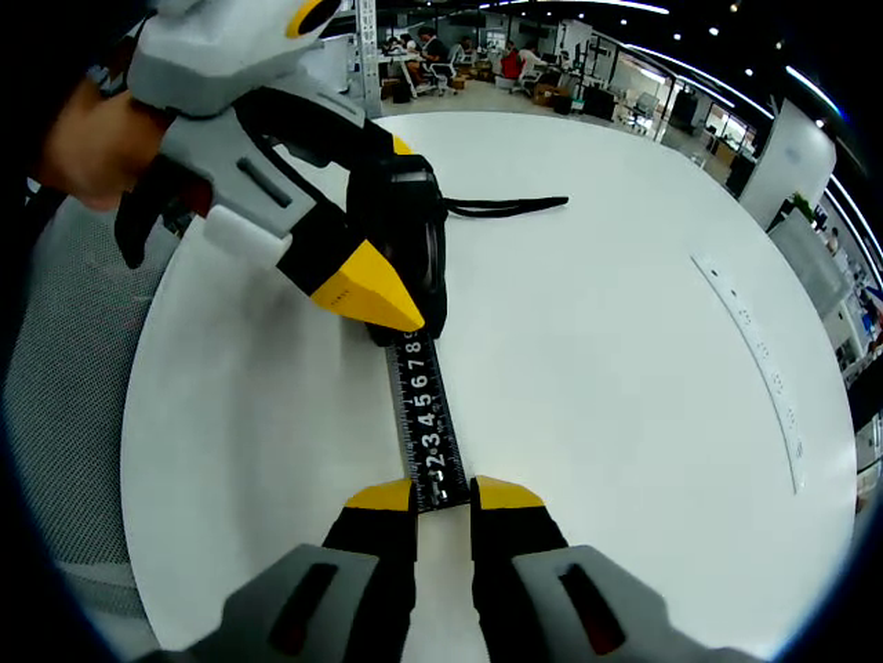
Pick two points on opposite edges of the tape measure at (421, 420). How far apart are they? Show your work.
Actual size: about 2.3 cm
Edges: (399, 427), (448, 414)
Size in the image = sqrt((448 - 399)^2 + (427 - 414)^2) = 51 px
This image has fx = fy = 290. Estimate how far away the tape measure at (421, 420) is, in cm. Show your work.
Depth = focal length * actual size / size in the image = 290 * 2.3 / 51 = 13.1 cm
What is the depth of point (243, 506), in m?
0.11
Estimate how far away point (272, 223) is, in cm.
7.4
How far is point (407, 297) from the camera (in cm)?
11.7
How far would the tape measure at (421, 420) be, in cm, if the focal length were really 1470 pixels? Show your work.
Depth = focal length * actual size / size in the image = 1470 * 2.3 / 51 = 66.3 cm
